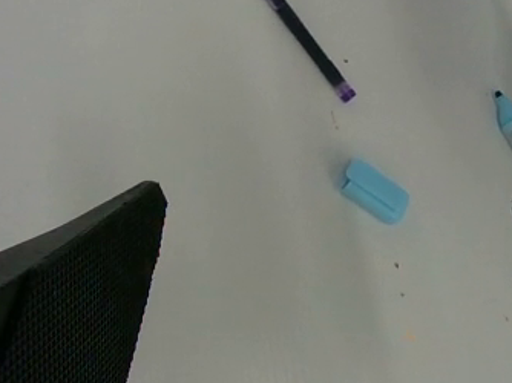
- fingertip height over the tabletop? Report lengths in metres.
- Approximately 0.192 meters
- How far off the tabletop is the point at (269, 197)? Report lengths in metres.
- Approximately 0.000 meters
